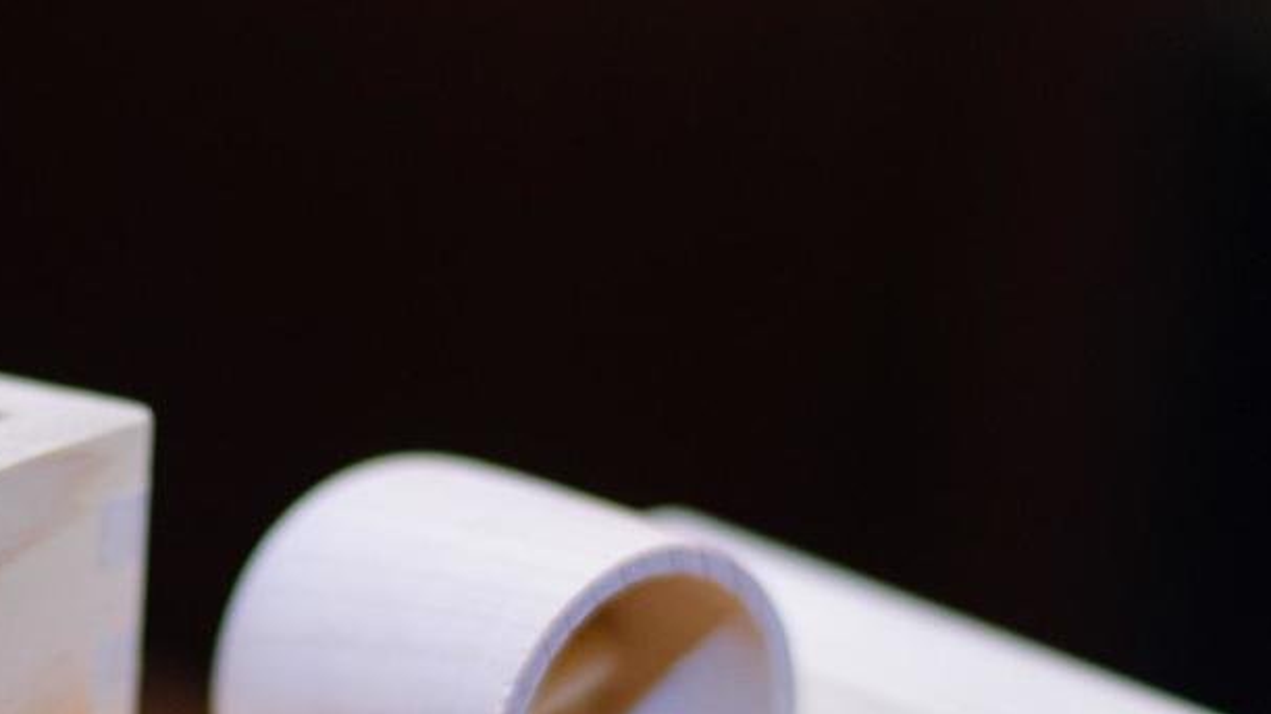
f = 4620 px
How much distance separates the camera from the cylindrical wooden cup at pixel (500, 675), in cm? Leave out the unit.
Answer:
50.9
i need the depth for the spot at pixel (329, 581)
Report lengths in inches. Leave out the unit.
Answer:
20.9
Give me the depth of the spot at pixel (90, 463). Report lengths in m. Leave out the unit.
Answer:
0.503
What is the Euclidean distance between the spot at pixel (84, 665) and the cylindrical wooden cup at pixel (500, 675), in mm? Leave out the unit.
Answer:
46
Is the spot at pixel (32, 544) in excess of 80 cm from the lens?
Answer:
no
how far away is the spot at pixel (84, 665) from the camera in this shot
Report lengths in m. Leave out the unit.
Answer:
0.512
